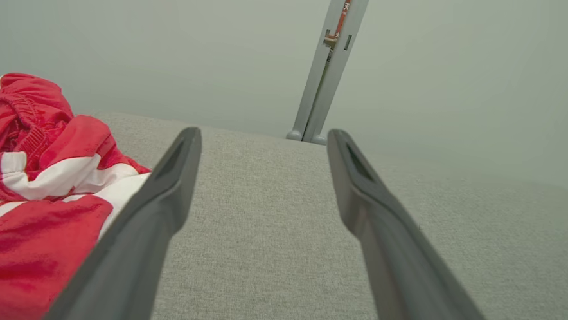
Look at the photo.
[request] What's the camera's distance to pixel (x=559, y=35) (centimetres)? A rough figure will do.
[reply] 76
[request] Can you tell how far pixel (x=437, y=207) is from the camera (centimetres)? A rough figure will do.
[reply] 43
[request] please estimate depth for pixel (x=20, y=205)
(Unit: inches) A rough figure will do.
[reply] 7
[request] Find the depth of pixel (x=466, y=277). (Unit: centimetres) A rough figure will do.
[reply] 34
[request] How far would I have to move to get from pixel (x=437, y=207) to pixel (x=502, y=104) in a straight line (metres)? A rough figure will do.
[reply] 0.59
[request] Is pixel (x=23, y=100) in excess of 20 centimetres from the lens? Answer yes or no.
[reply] yes
